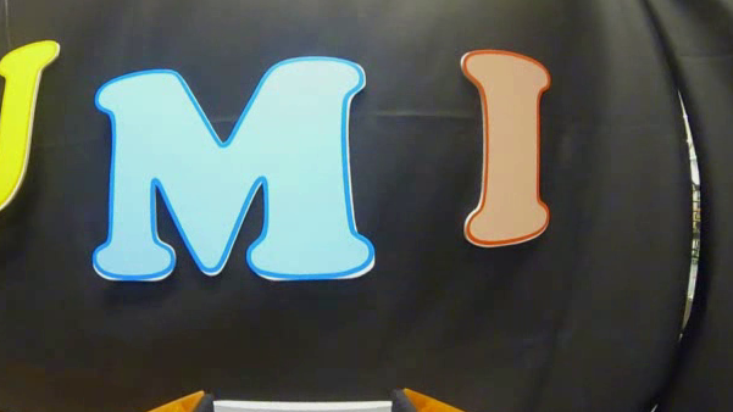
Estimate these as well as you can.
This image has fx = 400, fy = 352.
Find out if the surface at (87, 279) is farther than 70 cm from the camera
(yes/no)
no
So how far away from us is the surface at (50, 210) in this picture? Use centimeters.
38.7 cm
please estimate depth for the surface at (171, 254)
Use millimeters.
410 mm
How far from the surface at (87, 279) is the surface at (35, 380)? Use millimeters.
259 mm
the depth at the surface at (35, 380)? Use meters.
0.384 m
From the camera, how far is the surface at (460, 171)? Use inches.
19.2 in
